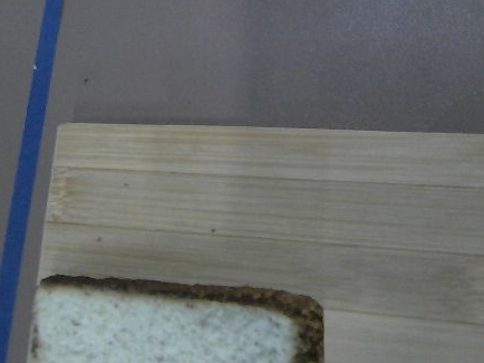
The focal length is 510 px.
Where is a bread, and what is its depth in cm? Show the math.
Pixel: (168, 342)
Edge pixels: (32, 336), (323, 336)
Size in pixels = 323 - 32 = 291 px
Real size ≈ 9.1 cm
Depth = focal length × real size / size in pixels = 510 × 9.1 / 291 = 15.9 cm
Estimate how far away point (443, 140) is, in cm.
18.8
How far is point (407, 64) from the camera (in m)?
0.214
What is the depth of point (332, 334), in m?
0.183
